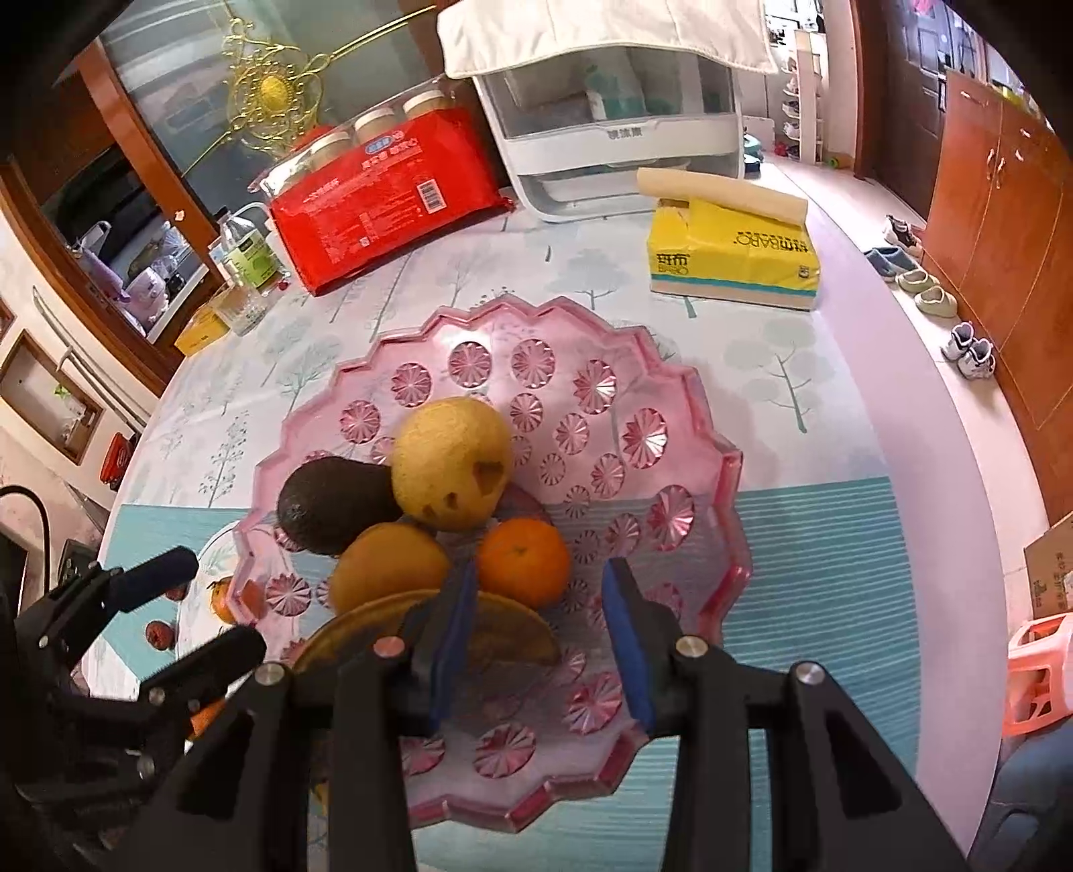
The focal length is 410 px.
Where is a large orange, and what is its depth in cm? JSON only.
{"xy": [523, 558], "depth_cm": 18.4}
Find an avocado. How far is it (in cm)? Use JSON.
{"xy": [329, 498], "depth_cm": 19.6}
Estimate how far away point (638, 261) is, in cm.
33.1
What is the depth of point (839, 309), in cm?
25.0
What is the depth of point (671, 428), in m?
0.180
